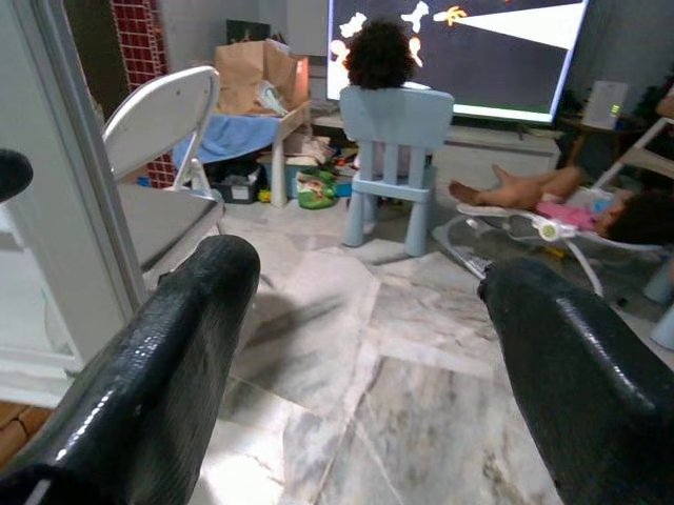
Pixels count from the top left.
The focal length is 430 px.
Seen from the camera, the surface at (448, 118) lies at a depth of 127 cm.
Measured in 3D, the distance from the surface at (493, 420) to the surface at (427, 180) is 81 cm.
From the viewpoint of this photo, the white folding chair at (158, 138) is 83 cm away.
Seen from the camera, the surface at (493, 420) lies at a depth of 101 cm.
Taking depth into account, the white folding chair at (158, 138) and the surface at (13, 228) are 40 cm apart.
From the surface at (71, 38) to the surface at (518, 479) it is 108 cm.
Between the surface at (427, 180) and the surface at (518, 479), the one that lies farther from the camera is the surface at (427, 180).
